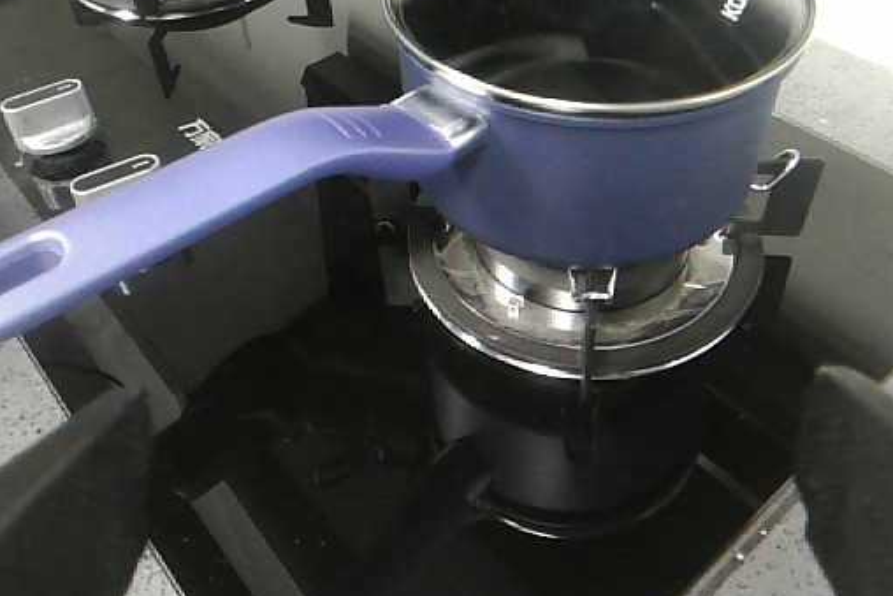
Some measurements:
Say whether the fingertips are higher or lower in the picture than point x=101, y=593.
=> higher
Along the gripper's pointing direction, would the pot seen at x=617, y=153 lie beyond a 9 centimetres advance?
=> yes
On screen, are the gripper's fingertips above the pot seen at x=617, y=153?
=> no
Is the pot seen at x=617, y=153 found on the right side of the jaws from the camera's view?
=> yes
